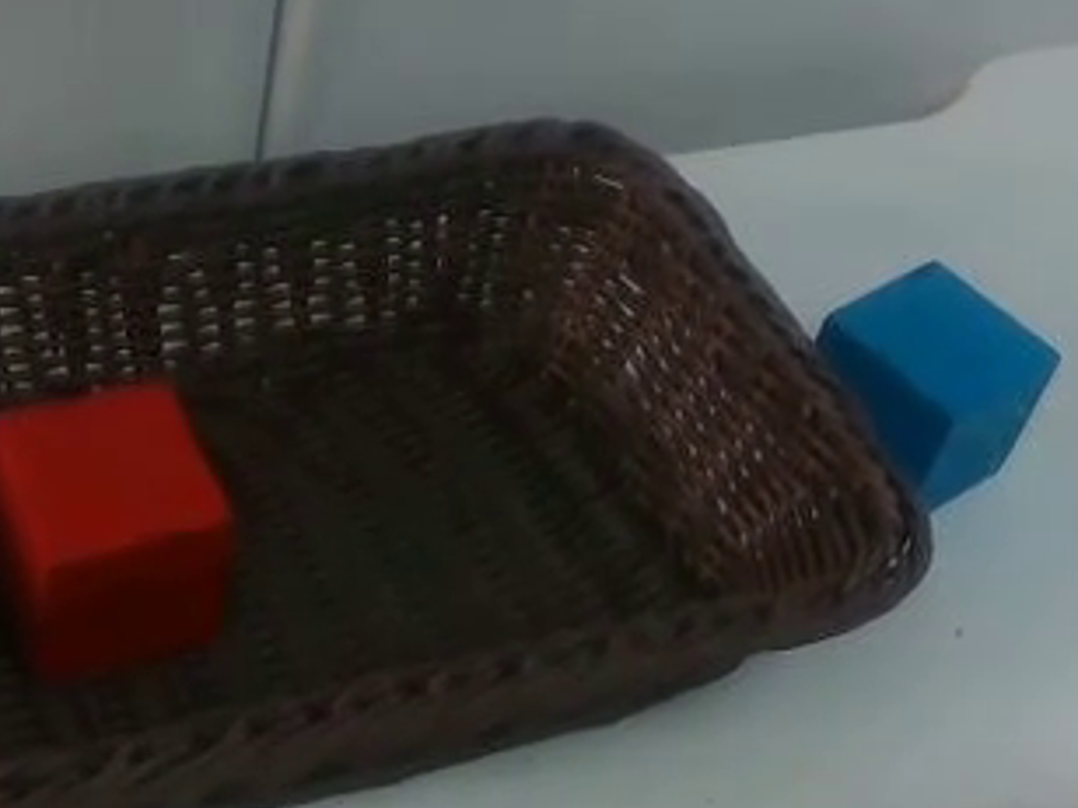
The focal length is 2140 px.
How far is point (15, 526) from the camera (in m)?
0.52
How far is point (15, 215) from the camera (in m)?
0.58
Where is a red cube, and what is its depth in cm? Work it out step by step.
Position in the image: (110, 512)
Edges: (87, 398), (141, 658)
Size in the image = √((141 - 87)² + (658 - 398)²) = 266 px
Physical size ≈ 6.8 cm
Distance from the camera = focal length · physical size / size in the image = 2140 · 6.8 / 266 = 54.7 cm
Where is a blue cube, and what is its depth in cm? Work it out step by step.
Position in the image: (950, 376)
Edges: (893, 282), (1007, 454)
Size in the image = √((1007 - 893)² + (454 - 282)²) = 206 px
Physical size ≈ 6.1 cm
Distance from the camera = focal length · physical size / size in the image = 2140 · 6.1 / 206 = 63.4 cm
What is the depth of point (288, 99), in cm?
71.3
